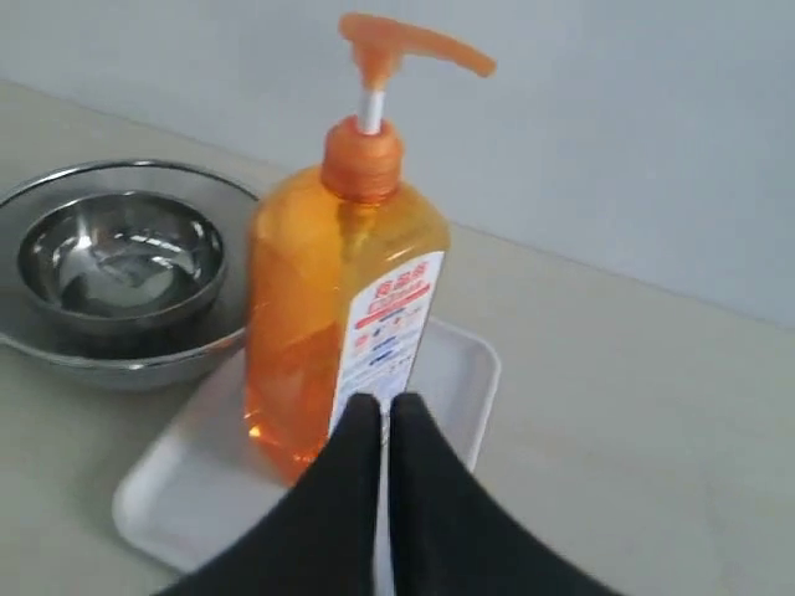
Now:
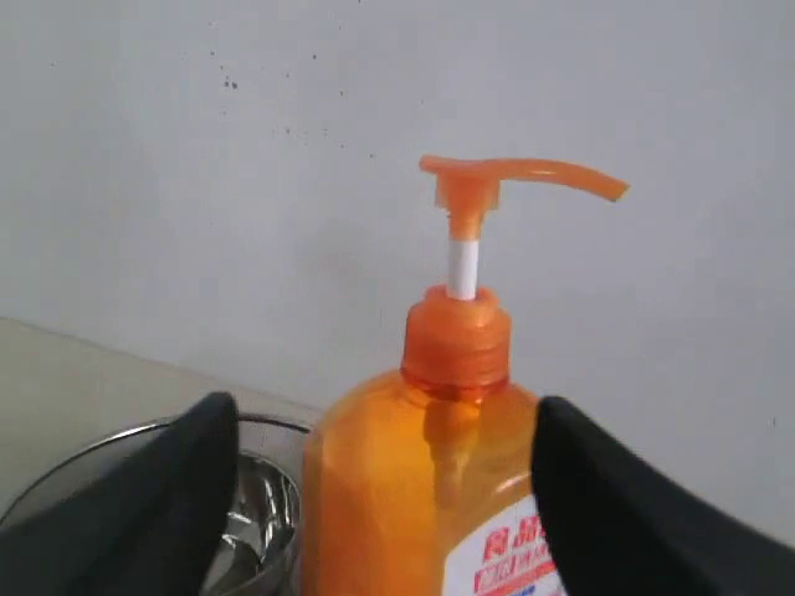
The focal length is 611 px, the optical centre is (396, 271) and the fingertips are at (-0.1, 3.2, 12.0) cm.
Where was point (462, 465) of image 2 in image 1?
[363, 245]
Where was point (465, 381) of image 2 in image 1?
[367, 192]
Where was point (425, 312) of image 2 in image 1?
[340, 140]
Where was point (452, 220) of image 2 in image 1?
[363, 75]
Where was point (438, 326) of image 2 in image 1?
[349, 154]
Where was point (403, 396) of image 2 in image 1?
[321, 196]
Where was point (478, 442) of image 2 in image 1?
[375, 230]
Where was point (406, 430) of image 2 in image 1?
[322, 218]
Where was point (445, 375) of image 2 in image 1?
[352, 188]
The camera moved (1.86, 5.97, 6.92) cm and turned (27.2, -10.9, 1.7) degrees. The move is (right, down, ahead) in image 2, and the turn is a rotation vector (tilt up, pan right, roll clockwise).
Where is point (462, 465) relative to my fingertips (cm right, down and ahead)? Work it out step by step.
Match in image 1: (363, 245)
Lens distortion: small
With the camera's turn undone = (363, 245) rotated by (-27.2, 10.9, -1.7) degrees = (489, 554)
Disparity in y = 554 - 465 = 89 px
Pixels from centre = 554 - 271 = 283 px
Depth = (focal length * move down - pixels from centre * move ahead) / disparity = (611 * 5.97 - 283 * 6.92) / 89 = (3647.67 - 1958.36) / 89 = 1689.31 / 89 = 19.0 cm
Right of the camera = (x - centre x) * depth / focal length = (462 - 396) * 19.0 / 611 = 2.1 cm
Down from the camera = (y - centre y) * depth / focal length = (465 - 271) * 19.0 / 611 = 6.0 cm
From the fingertips = (right, down, depth) - fingertips = (2.1, 6.0, 19.0) - (-0.1, 3.2, 12.0) = (2.2, 2.8, 7.0) cm
Between the fingers? no
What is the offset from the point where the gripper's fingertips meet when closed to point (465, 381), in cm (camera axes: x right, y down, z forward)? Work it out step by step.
Match in image 1: (367, 192)
Lens distortion: small
With the camera's turn undone = (367, 192) rotated by (-27.2, 10.9, -1.7) degrees = (490, 492)
Disparity in y = 492 - 381 = 111 px
Pixels from centre = 492 - 271 = 221 px
Depth = (focal length * move down - pixels from centre * move ahead) / disparity = (611 * 5.97 - 221 * 6.92) / 111 = (3647.67 - 1529.32) / 111 = 2118.35 / 111 = 19.1 cm
Right of the camera = (x - centre x) * depth / focal length = (465 - 396) * 19.1 / 611 = 2.2 cm
Down from the camera = (y - centre y) * depth / focal length = (381 - 271) * 19.1 / 611 = 3.4 cm
From the fingertips = (right, down, depth) - fingertips = (2.2, 3.4, 19.1) - (-0.1, 3.2, 12.0) = (2.3, 0.2, 7.1) cm
Between the fingers? no
